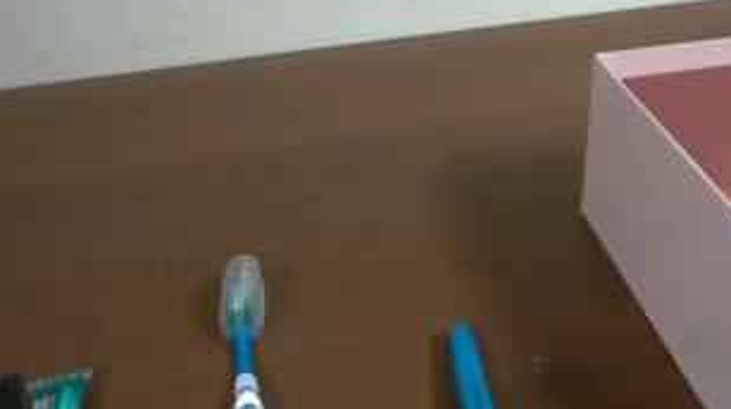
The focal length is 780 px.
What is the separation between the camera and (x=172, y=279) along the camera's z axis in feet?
1.300

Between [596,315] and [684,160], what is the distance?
0.094 m

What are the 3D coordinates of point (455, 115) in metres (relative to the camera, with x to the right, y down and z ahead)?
(0.061, -0.060, 0.510)

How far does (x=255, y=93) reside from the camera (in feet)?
1.839

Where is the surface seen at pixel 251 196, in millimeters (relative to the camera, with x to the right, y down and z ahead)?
(-65, -5, 451)

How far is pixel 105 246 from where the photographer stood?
1.391 feet

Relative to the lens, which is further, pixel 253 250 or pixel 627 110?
pixel 253 250

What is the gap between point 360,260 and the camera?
0.396 meters

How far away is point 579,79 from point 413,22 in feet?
0.519

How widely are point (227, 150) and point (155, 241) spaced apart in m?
0.092

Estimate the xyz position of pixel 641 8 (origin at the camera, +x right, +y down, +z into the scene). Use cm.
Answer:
(24.3, -17.2, 65.3)

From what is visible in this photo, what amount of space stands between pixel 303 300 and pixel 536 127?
20.4 centimetres

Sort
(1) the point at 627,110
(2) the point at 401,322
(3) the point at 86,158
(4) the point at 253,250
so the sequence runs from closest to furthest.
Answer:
(1) the point at 627,110, (2) the point at 401,322, (4) the point at 253,250, (3) the point at 86,158

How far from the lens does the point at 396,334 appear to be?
35.1cm

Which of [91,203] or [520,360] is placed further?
[91,203]

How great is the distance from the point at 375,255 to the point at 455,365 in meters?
0.089

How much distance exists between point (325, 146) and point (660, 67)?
213mm

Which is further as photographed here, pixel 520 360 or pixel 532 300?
pixel 532 300

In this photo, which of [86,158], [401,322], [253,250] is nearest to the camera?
[401,322]

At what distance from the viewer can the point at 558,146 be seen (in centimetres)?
46.9

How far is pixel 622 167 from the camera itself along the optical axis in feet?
1.142

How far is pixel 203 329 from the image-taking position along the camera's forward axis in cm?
36.5

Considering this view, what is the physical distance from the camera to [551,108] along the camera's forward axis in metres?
0.509
